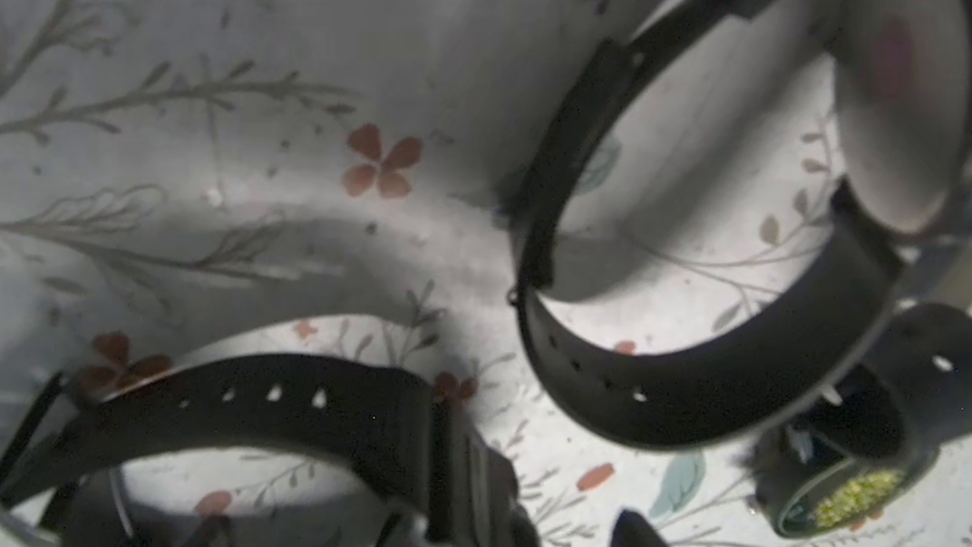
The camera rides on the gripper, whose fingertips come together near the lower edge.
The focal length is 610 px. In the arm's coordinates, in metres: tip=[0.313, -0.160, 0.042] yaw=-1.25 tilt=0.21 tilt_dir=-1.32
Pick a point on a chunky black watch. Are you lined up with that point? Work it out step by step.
Chunky black watch: pixel (450, 501)
Spot straight below the gripper: (416, 543)
Offset right in the image ~ 0.004 m
Offset up in the image ~ 0.015 m
Image right, in the arm's axes = (cos(yaw), sin(yaw)) = (cos(-1.25), sin(-1.25)) = (0.315, -0.949)
Image up, in the arm's axes = (-sin(yaw), cos(yaw)) = (0.949, 0.315)
Move = offset right * image right + offset up * image up = 0.004 * (0.315, -0.949) + 0.015 * (0.949, 0.315) = (0.015, 0.001) m
Target = tip + move = (0.313, -0.160) + (0.015, 0.001) = (0.328, -0.159) m
Length of the move = sqrt(0.015**2 + 0.001**2) = 0.015 m
Lined up (within 0.02 m)? 0.015 < 0.02, so yes
